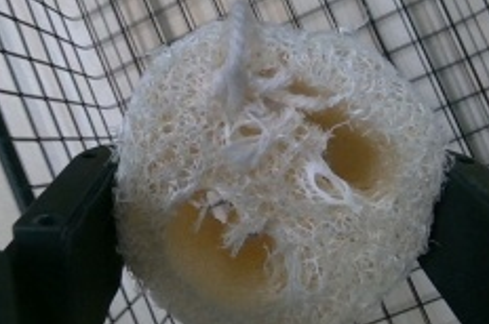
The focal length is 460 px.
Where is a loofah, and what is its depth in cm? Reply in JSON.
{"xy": [279, 171], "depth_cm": 6.9}
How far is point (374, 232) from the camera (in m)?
0.070
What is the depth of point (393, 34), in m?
0.172
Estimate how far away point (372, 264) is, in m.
0.071
